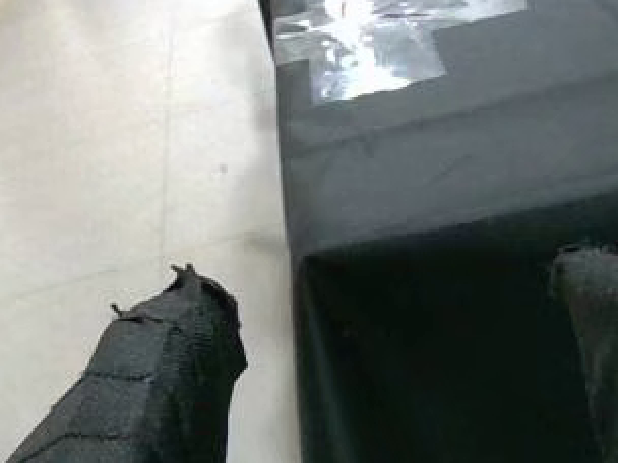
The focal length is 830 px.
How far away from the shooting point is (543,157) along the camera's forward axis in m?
0.263

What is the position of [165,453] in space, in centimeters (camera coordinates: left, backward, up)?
(1.2, -7.5, -2.0)

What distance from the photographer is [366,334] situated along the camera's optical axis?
0.796 feet

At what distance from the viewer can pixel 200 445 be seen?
0.085 m

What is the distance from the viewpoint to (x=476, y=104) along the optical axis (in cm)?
29.8

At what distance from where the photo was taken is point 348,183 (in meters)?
0.276

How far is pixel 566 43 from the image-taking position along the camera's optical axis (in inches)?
12.58

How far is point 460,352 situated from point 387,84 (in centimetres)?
12.4

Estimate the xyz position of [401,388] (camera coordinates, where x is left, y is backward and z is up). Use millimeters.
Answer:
(-28, -246, -47)

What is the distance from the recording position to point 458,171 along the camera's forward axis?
0.878ft

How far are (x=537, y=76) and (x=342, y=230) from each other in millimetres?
105

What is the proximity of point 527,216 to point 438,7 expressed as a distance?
164 mm

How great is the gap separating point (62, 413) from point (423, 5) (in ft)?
1.107

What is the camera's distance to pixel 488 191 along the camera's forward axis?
0.256m

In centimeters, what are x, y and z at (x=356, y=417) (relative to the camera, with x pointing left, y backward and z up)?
(-1.5, -24.5, -5.5)

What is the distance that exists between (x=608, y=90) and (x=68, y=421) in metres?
0.255

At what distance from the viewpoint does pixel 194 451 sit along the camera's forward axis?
0.083 m
